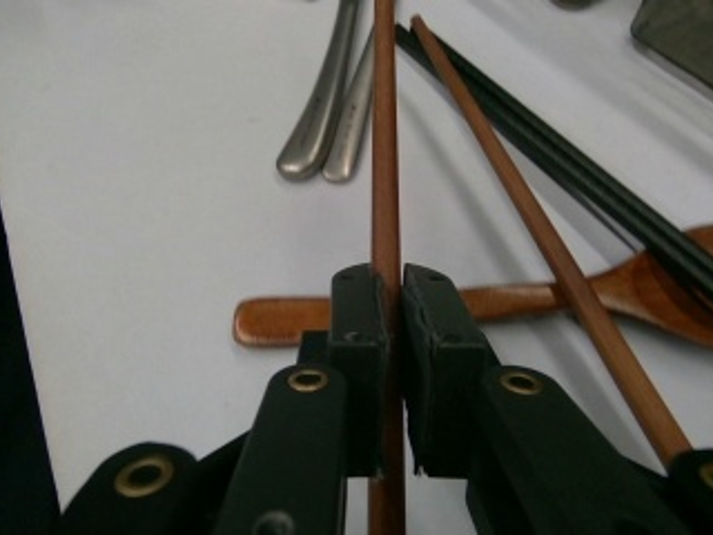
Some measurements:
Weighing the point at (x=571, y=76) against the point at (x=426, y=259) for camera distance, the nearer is the point at (x=426, y=259).
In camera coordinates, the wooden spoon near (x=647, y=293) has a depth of 142 mm.
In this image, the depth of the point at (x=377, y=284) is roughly 93 mm.
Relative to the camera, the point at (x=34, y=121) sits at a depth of 217 mm.
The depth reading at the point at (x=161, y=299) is 160 mm.
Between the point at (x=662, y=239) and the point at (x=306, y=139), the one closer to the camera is the point at (x=662, y=239).
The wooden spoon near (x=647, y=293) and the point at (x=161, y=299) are 150 mm apart.
